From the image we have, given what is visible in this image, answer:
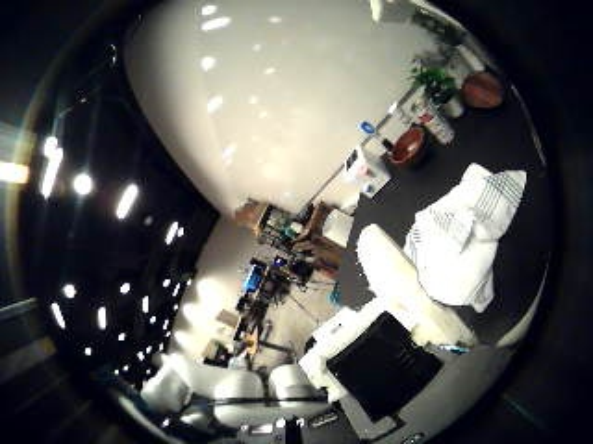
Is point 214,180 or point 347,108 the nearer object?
point 347,108

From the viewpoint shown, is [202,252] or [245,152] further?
[202,252]

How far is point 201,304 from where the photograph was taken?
4608 mm

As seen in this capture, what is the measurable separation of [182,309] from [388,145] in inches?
305.47

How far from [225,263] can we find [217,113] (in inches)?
226.82

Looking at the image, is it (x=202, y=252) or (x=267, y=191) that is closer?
(x=267, y=191)

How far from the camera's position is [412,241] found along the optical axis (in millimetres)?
318

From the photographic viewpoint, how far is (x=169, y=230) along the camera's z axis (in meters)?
3.07

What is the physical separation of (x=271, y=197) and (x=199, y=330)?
6.39 metres

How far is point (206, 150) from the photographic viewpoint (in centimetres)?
174.2

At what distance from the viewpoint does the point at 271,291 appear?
4073mm

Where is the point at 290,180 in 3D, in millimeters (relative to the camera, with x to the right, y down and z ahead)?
(-57, -458, 1584)

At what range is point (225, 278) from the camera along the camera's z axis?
5.23 m

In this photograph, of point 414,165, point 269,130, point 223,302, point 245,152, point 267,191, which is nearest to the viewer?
point 414,165

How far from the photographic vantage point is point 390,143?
52.5 centimetres

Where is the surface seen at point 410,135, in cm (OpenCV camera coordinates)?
(50.3, -36.8, 43.7)

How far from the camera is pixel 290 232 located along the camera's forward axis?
1847 mm

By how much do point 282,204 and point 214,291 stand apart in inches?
206.96

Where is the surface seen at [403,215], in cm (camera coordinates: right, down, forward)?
(40.6, -1.7, 44.8)

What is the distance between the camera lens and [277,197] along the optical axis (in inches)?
82.95

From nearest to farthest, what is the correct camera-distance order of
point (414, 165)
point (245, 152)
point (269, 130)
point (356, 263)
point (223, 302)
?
point (414, 165), point (356, 263), point (269, 130), point (245, 152), point (223, 302)

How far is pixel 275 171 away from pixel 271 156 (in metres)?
0.23

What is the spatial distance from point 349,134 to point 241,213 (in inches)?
85.72
